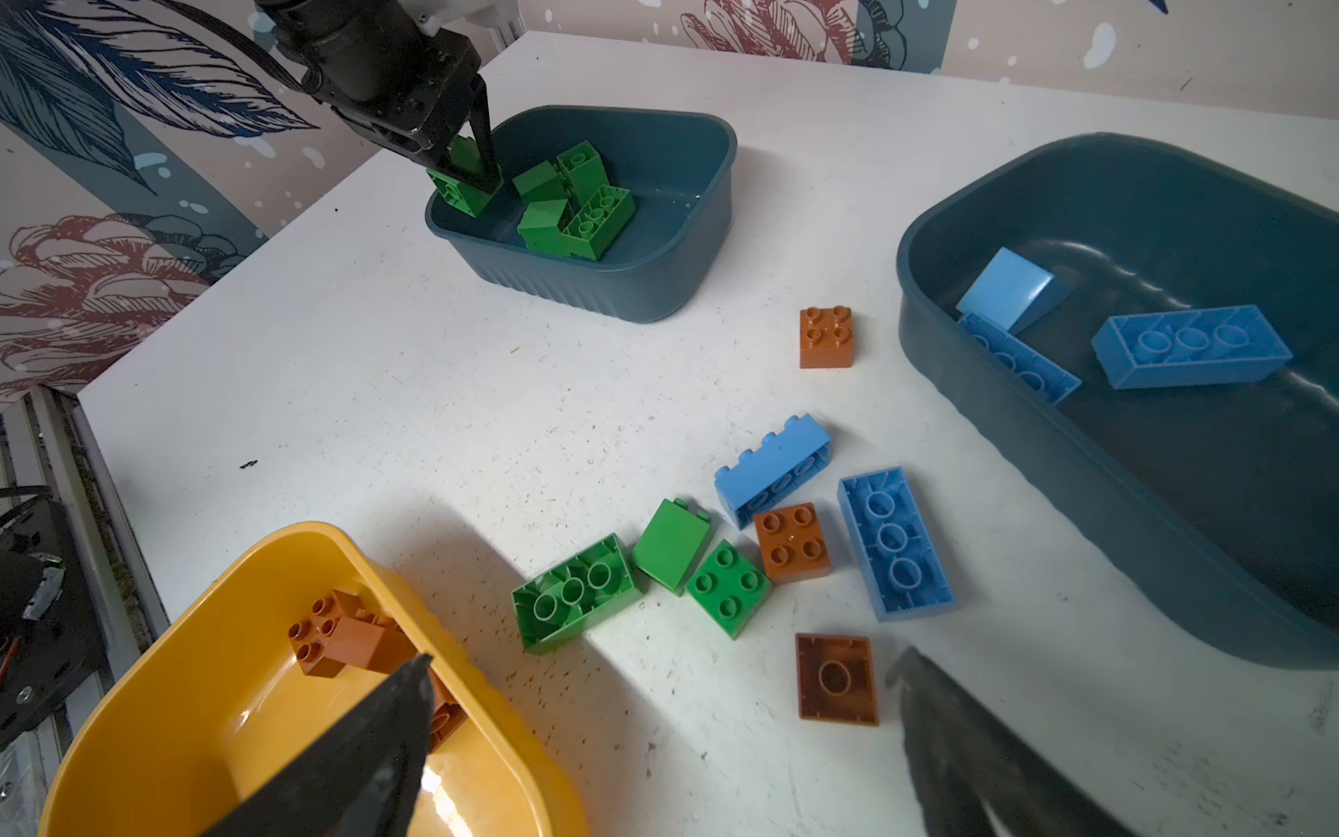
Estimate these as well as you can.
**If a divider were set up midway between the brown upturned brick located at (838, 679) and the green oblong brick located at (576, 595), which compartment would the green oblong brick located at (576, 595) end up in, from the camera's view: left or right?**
left

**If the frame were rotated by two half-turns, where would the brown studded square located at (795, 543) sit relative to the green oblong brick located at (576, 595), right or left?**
right

